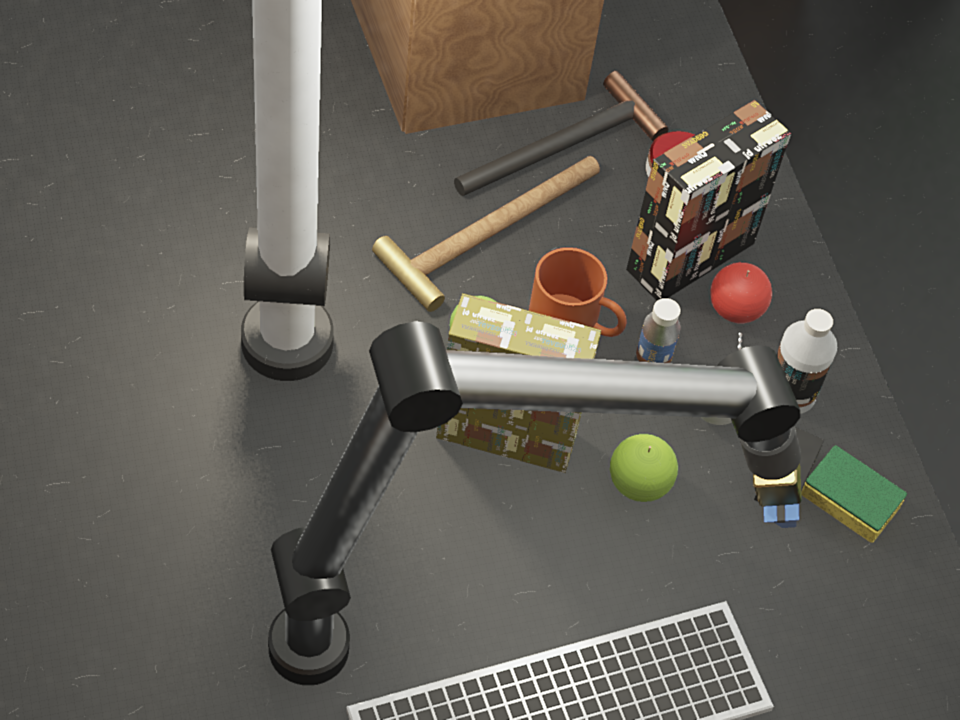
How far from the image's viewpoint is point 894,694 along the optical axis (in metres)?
2.038

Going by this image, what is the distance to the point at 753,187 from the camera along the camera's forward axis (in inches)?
88.23

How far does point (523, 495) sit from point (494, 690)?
0.251 m

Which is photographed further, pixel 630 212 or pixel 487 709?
pixel 630 212

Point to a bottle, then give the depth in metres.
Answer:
(808, 356), 2.144 metres

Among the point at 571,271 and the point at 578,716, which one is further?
the point at 571,271

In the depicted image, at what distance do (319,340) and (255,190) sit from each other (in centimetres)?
26.6

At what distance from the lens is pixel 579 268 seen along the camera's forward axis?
2250 mm

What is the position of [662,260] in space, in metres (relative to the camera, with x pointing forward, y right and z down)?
(2.252, 0.218, -0.119)

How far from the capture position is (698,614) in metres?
2.056

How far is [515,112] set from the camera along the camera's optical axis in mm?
2463

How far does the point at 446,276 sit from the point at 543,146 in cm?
23.1

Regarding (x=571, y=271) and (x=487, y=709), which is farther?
(x=571, y=271)

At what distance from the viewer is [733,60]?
8.369 ft

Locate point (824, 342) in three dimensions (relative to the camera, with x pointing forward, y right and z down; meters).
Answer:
(2.139, 0.391, -0.020)

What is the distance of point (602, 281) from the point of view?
7.278ft

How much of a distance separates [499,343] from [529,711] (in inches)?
15.25

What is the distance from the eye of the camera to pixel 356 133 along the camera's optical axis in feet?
7.944
